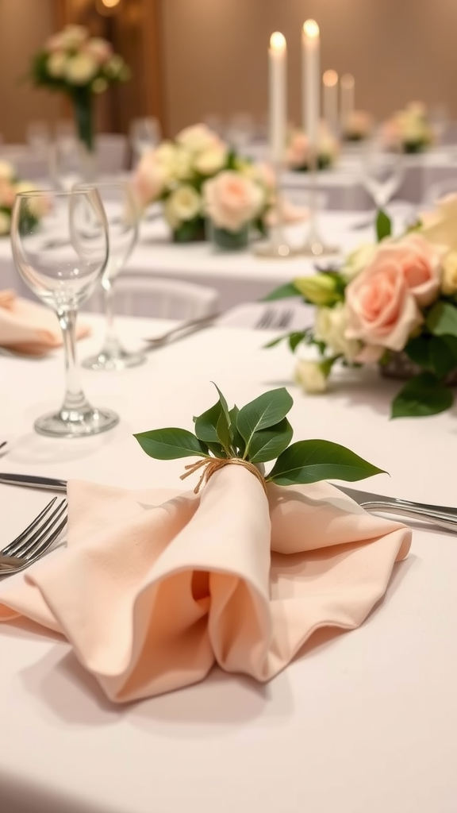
(1) Compute the depth of the white taper candle located at (x=276, y=96) in camera coordinates. Report lengths in feet. Answer in a sentence.
Solution: It's 8.8 feet away.
(2) The flower bouquet located at (x=205, y=188) or the surface at (x=409, y=263), farther from camera? Answer in a sentence.
Solution: It's the flower bouquet located at (x=205, y=188).
(3) Determine whether the silver candlestick holder located at (x=313, y=231) is located at a distance greater than 6.1 feet from the camera. Yes or no?
Solution: yes
(4) What's the straight distance from the white taper candle located at (x=276, y=96) over to the silver candlestick holder located at (x=313, y=231)? Report lengths in feet. Tell me briefly.
Solution: Estimated: 1.1 feet.
(5) Could you estimate how far the surface at (x=443, y=256) is from the camera? Report lengths in feet. Tell me briefly.
Solution: Depth: 6.1 feet.
(6) What's the distance to the surface at (x=97, y=441) from the camera position? Report lengths in feet. Tell me briefly.
Solution: Close to 5.8 feet.
(7) How far off is the surface at (x=424, y=658) from whoever took this picture? Report lengths in feet. Tell me briefly.
Solution: Around 4.8 feet.
(8) The surface at (x=424, y=658) to the flower bouquet located at (x=205, y=188), how far? Report lengths in feet. Tell me briefly.
Solution: roughly 5.3 feet
